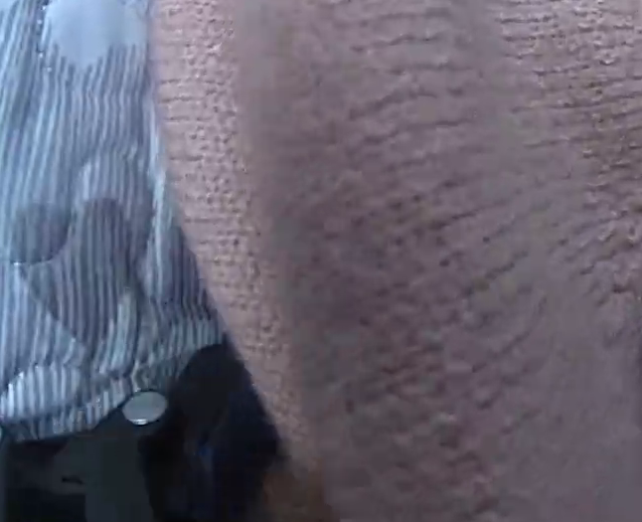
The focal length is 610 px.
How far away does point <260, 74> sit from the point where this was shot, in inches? About 3.3 in
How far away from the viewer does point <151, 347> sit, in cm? About 10.2 cm
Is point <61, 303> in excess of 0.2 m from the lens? Nope
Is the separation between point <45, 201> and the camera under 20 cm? Yep
